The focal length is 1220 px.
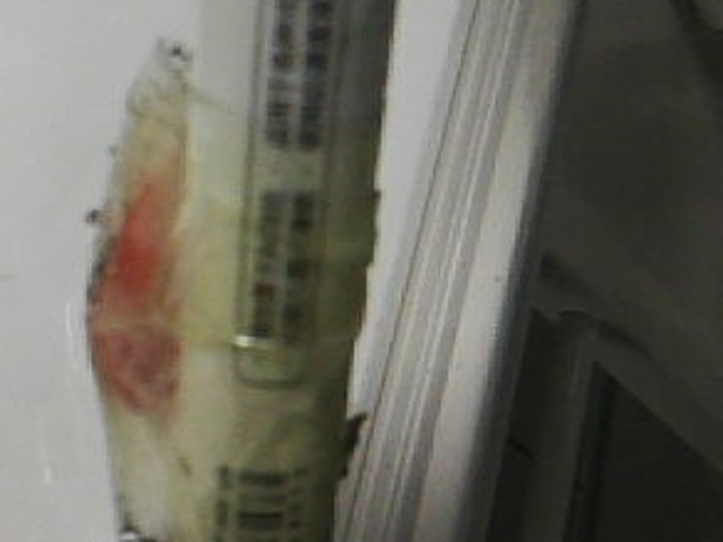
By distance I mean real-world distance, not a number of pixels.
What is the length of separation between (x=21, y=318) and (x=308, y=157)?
0.327 feet

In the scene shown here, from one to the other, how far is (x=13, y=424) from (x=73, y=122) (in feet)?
0.155

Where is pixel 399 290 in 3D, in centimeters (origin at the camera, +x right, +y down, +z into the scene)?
(0.6, 0.3, 19.2)

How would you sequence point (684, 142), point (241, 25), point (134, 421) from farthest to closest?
1. point (684, 142)
2. point (134, 421)
3. point (241, 25)

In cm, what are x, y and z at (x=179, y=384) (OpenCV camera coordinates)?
(-1.5, 1.0, 10.2)

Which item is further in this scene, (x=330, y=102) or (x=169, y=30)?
(x=169, y=30)

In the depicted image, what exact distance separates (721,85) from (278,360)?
357 mm

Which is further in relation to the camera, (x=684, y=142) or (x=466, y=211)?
(x=684, y=142)

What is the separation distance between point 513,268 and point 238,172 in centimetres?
11.2

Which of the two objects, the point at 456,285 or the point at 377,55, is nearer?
the point at 377,55

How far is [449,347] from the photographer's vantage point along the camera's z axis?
0.191 meters

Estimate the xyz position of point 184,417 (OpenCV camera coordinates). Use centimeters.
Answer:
(-1.5, 1.2, 10.2)

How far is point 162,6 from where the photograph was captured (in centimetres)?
19.3

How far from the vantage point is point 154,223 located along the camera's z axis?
0.104 meters

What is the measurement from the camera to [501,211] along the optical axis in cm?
19.7

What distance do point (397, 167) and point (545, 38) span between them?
0.106 ft

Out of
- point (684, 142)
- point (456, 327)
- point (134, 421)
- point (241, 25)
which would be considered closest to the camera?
point (241, 25)

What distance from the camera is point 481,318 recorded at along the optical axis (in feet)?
0.633

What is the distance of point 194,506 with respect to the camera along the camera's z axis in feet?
0.343

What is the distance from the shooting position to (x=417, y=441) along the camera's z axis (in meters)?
0.186

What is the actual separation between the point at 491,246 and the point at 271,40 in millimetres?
116

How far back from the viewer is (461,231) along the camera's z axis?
0.642ft

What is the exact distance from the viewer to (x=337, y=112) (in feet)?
0.284
